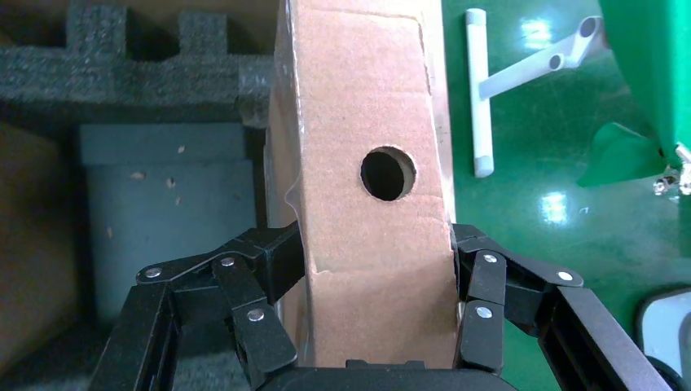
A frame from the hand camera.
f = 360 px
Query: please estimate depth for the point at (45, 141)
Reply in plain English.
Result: 0.352 m, roughly.
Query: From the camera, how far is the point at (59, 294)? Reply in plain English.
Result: Looks like 0.355 m.
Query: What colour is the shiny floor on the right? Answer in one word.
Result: Green
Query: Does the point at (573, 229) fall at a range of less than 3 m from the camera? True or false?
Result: True
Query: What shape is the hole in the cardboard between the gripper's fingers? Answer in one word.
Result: Round
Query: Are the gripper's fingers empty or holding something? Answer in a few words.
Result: Holding a cardboard box
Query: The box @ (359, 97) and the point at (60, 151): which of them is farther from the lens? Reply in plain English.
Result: The more distant is the point at (60, 151).
